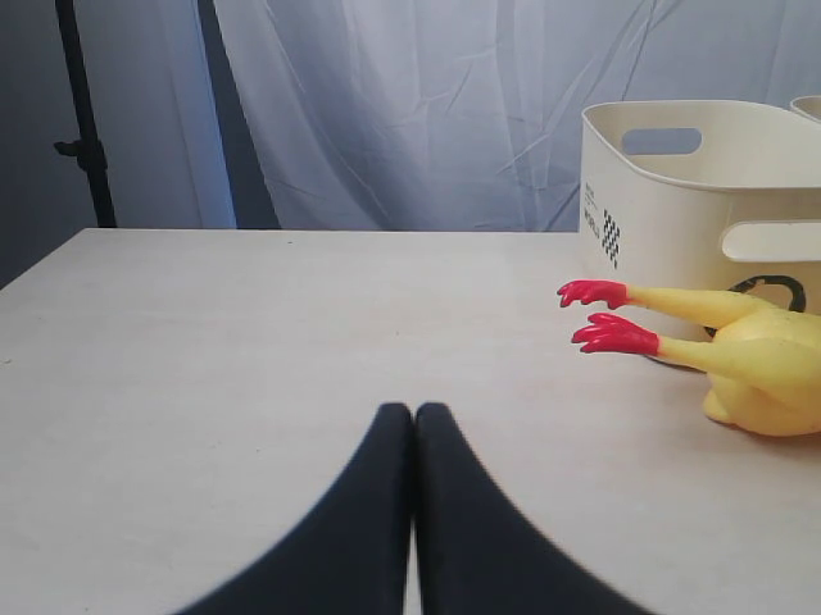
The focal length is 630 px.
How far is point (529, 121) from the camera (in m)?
0.80
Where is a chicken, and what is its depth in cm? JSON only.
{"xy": [760, 361], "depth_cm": 35.1}
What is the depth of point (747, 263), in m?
0.41
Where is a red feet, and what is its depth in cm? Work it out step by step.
Pixel: (611, 333)
Edges: (615, 352), (617, 316)
Apparent size = sqrt((617 - 615)^2 + (352 - 316)^2) = 36 px
True size: about 2.1 cm
Distance = focal length * true size / apparent size = 630 * 2.1 / 36 = 36.8 cm
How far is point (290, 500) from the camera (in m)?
0.36
